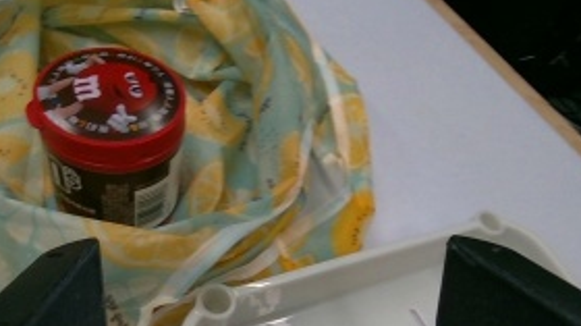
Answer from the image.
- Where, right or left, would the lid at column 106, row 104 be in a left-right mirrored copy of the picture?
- Right
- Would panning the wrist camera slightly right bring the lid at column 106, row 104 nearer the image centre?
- No
